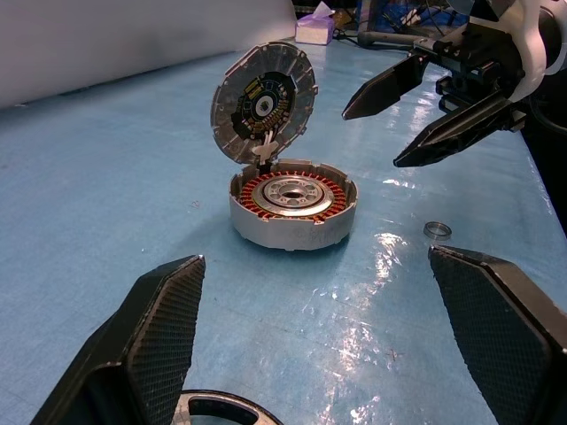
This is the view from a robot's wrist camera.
- Is the lid's width bigger than 0.1 meters?
- No
- For this image, determine the depth of the lid. Report lengths in m.
- Around 0.234 meters
